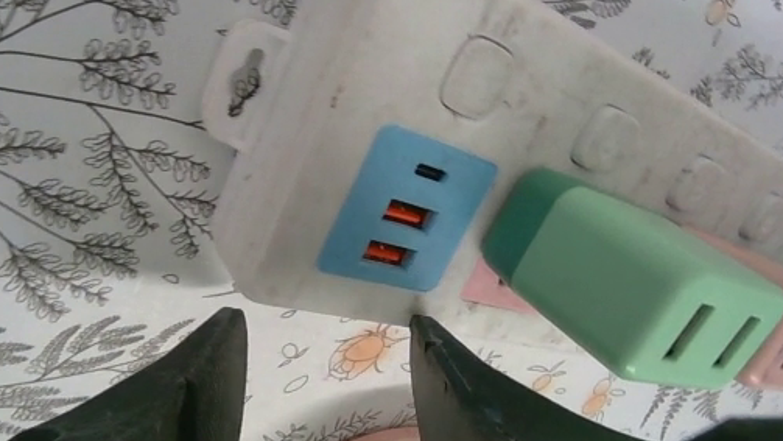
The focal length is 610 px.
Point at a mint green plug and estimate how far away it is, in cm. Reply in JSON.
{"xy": [654, 301], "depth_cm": 10.5}
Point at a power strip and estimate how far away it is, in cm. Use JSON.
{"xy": [417, 70], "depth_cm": 11.1}
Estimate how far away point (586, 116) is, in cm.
13.2
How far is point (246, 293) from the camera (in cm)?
12.5
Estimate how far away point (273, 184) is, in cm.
11.5
